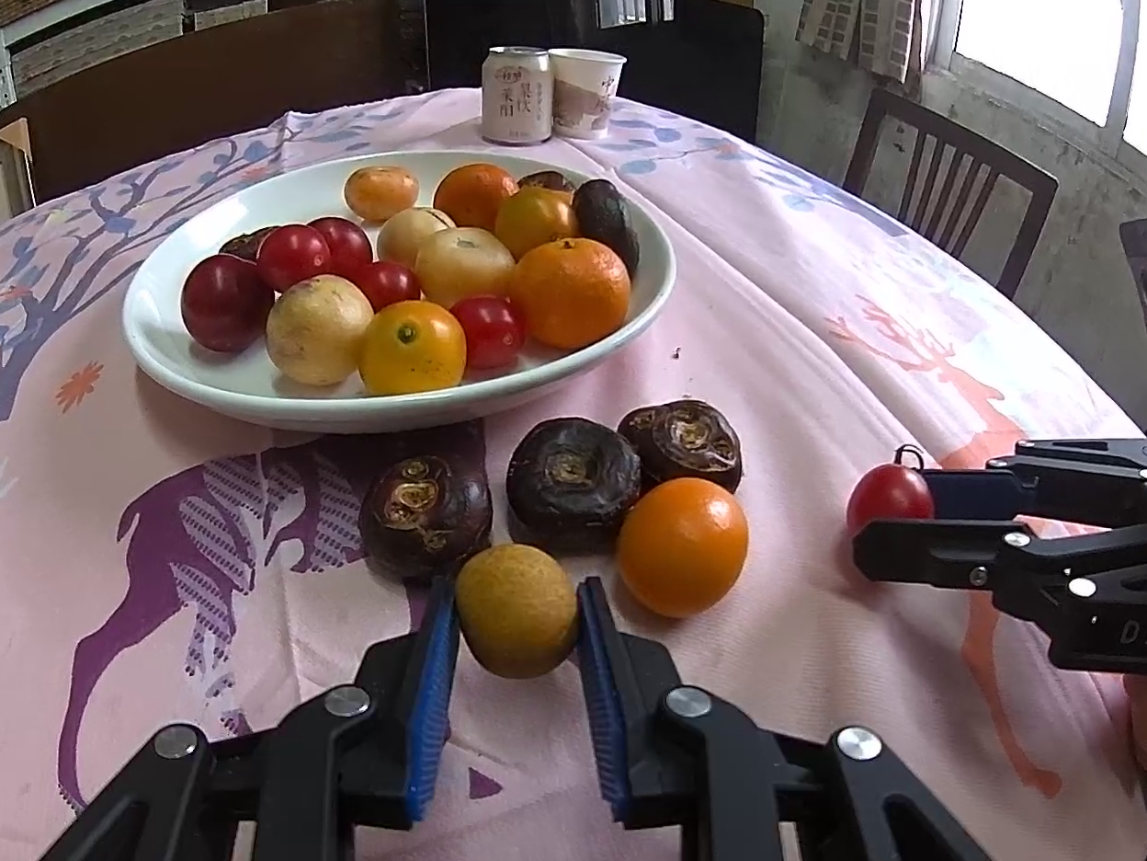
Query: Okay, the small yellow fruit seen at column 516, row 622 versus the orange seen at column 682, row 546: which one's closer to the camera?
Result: The small yellow fruit sits closer.
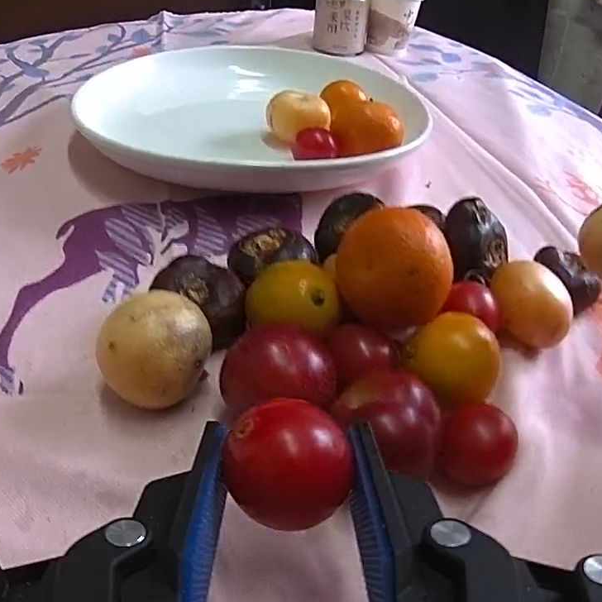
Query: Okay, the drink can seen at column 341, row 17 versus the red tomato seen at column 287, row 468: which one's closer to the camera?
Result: The red tomato sits closer.
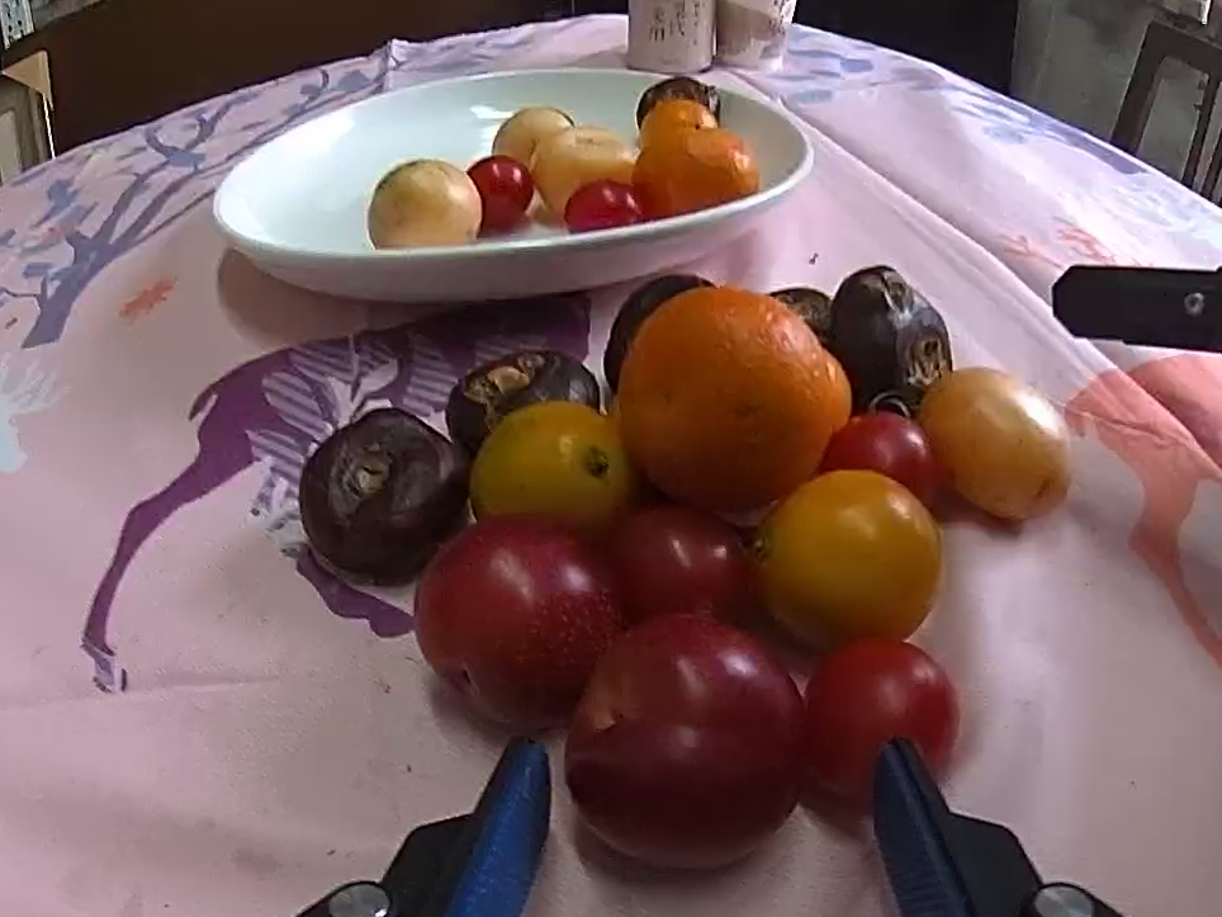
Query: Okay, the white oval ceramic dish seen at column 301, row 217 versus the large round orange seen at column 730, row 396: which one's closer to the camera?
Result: The large round orange sits closer.
